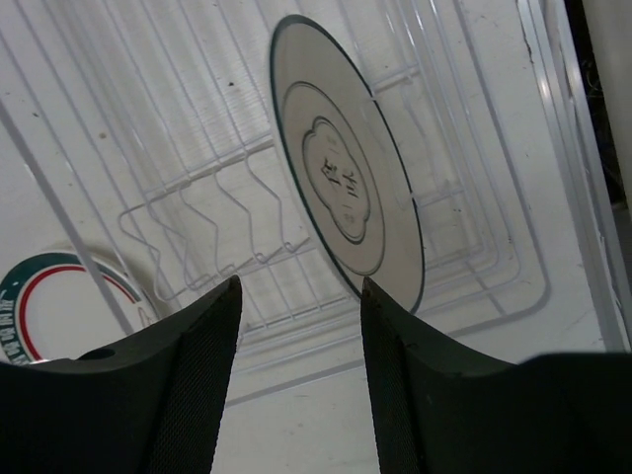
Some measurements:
From the tips of the fingers, how far is it to the plate @ (55, 316)? Round it.
42 centimeters
